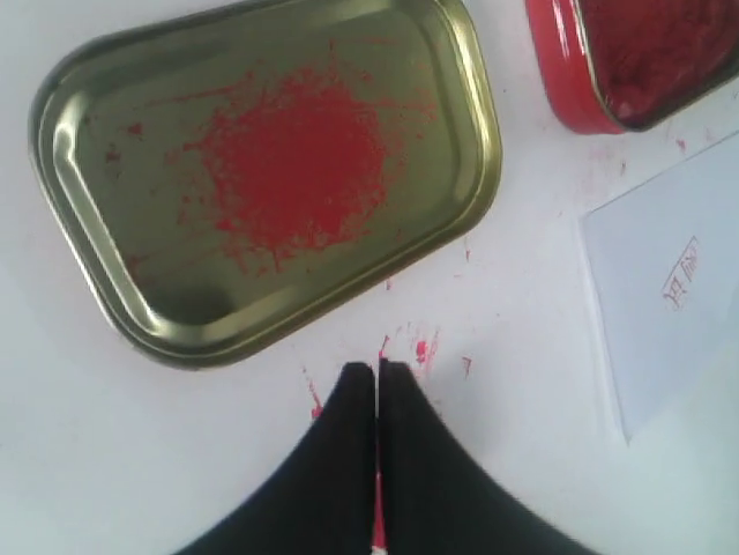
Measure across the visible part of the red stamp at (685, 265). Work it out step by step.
True size ≈ 3.6 cm
Edge pixels: (669, 303), (697, 238)
Size in pixels = √((697 − 669)² + (303 − 238)²) = 71 px
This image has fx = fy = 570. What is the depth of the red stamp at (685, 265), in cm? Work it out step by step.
Distance from the camera = focal length × true size ÷ size in pixels = 570 × 3.6 ÷ 71 = 28.9 cm
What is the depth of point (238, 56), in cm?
15.7
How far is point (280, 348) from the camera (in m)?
0.171
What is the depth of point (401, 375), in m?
0.107
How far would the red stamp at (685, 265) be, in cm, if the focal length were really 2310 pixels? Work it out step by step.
Distance from the camera = focal length × true size ÷ size in pixels = 2310 × 3.6 ÷ 71 = 117.1 cm
